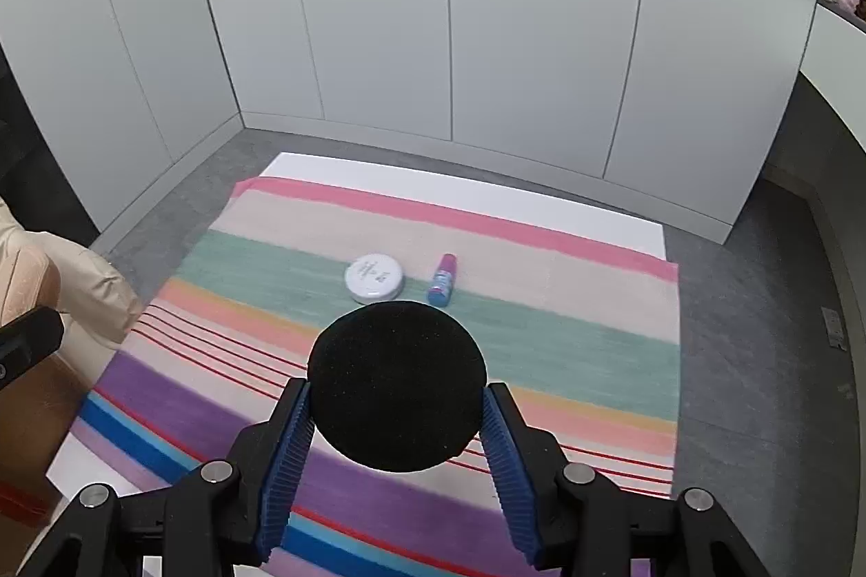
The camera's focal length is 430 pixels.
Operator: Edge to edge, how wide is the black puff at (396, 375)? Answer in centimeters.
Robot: approximately 4.9 cm
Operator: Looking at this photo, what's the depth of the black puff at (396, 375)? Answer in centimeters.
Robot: approximately 11.6 cm
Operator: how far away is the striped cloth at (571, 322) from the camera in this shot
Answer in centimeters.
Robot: approximately 37.8 cm
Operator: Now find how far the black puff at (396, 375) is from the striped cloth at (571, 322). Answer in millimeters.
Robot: approximately 313 mm
